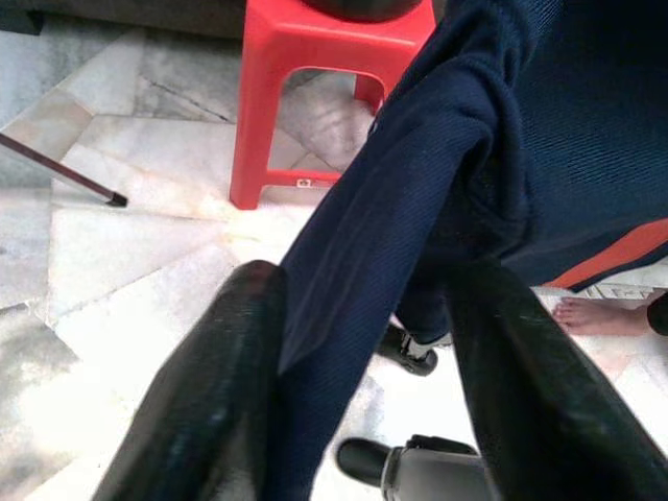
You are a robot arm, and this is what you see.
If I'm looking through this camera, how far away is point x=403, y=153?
3 inches

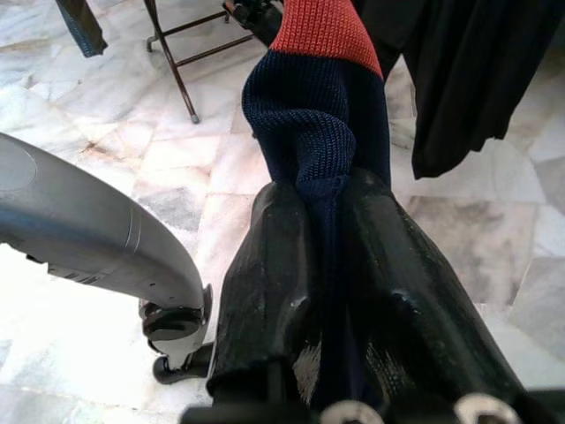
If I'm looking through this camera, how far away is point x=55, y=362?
30 inches

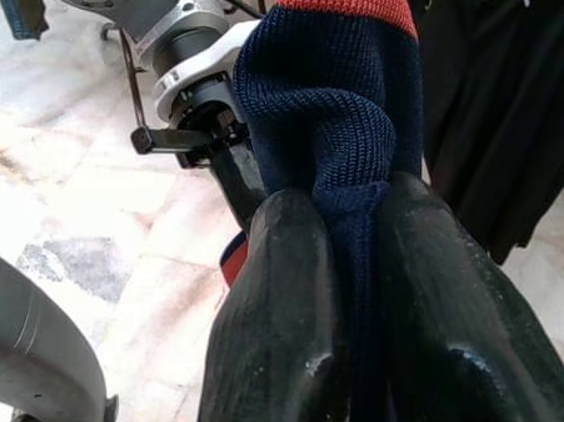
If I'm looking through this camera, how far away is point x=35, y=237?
40 inches

